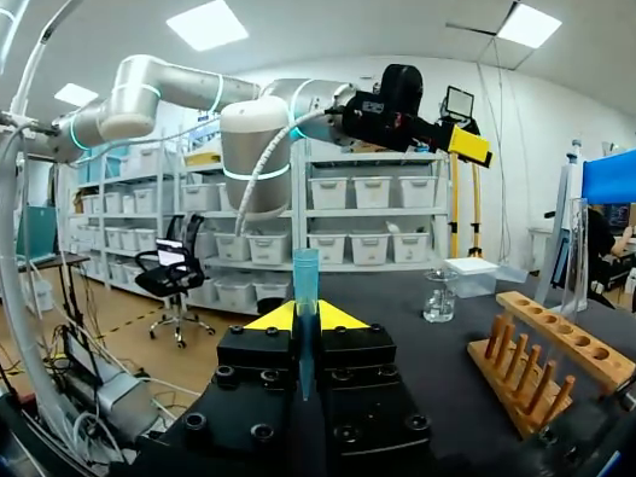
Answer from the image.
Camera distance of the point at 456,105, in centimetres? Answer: 146.2 centimetres.
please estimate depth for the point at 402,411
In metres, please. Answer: 0.057 metres.
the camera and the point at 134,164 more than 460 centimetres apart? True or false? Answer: False.
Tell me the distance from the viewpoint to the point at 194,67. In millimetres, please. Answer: 2178 millimetres.
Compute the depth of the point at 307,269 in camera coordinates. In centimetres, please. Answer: 10.5 centimetres.
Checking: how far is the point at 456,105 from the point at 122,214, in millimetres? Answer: 3377 millimetres.
